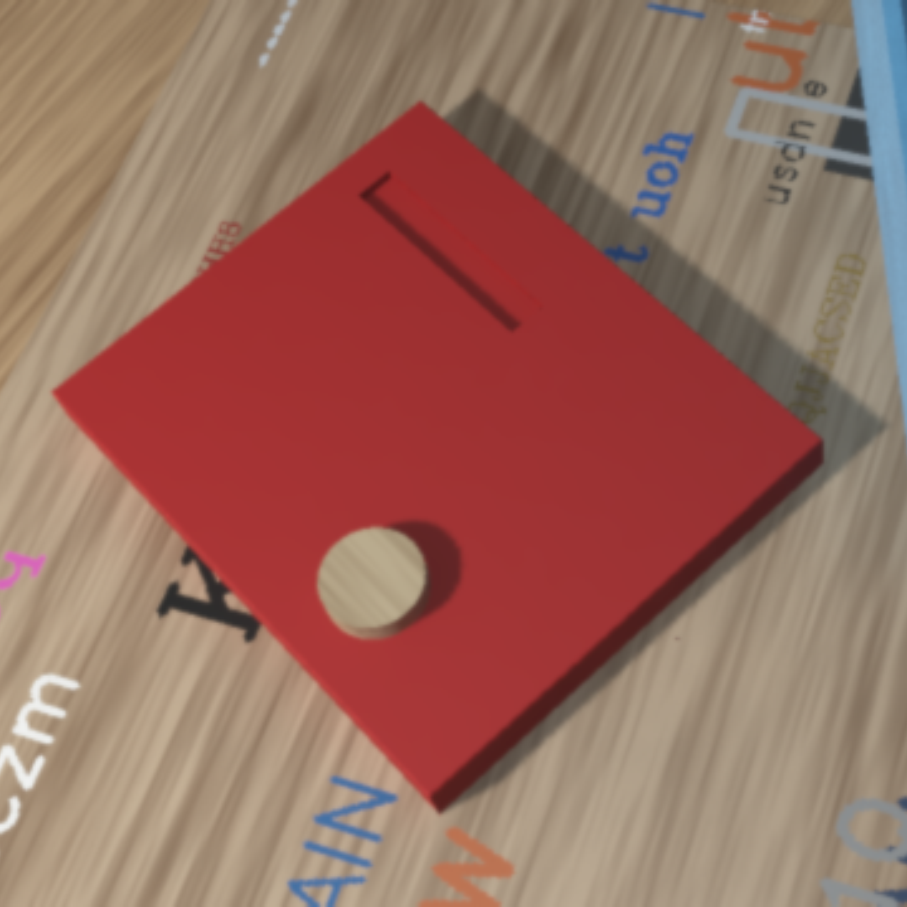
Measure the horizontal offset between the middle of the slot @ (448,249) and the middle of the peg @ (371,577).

Approximately 4.0 inches

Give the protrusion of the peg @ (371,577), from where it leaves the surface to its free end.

Approximately 0.3 inches

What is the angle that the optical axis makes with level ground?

Approximately 61°

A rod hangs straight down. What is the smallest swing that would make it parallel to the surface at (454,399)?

Approximately 90°

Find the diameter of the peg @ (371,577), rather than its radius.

Approximately 1.1 inches

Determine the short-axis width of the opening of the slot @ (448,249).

Approximately 0.5 inches

